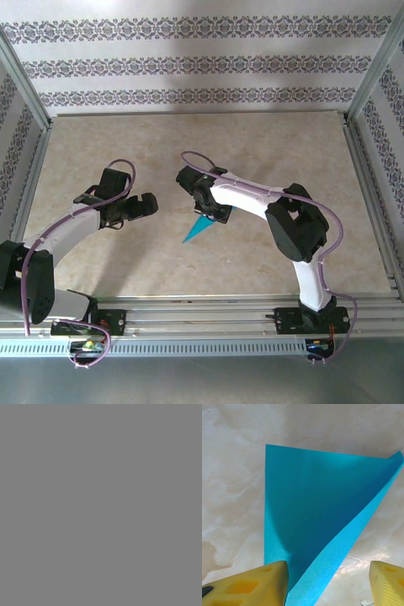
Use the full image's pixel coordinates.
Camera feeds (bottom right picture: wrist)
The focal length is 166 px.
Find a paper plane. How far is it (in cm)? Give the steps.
Pixel: (316, 505)
Endpoints: (328, 583), (335, 453)
Size in the image = sqrt((335 - 328)^2 + (583 - 453)^2) = 130 px
Physical size ≈ 9.2 cm
Distance from the camera = focal length * physical size / size in the image = 166 * 9.2 / 130 = 11.7 cm
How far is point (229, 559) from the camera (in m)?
0.12
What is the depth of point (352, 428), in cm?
10.5
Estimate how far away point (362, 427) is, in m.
0.10
